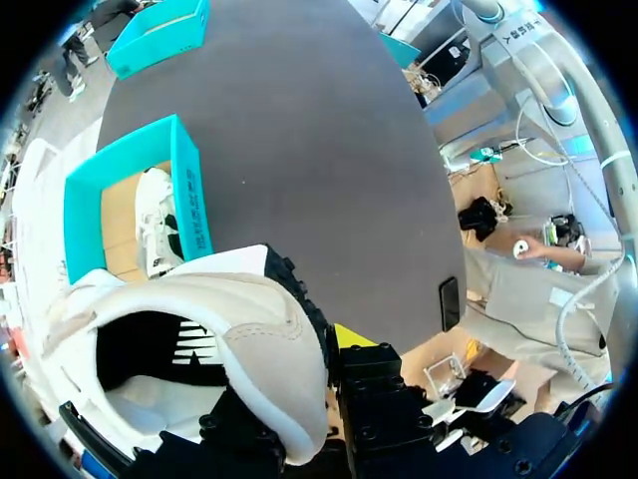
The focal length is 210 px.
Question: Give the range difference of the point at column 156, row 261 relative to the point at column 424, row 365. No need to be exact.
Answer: About -46 inches.

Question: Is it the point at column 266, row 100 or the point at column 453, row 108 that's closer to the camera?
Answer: The point at column 266, row 100.

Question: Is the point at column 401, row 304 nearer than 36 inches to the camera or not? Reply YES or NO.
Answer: YES.

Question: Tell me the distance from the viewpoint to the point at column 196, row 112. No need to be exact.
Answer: About 14 inches.

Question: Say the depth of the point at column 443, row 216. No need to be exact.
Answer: About 20 inches.

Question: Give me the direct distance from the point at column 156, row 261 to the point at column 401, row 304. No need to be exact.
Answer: About 20 inches.

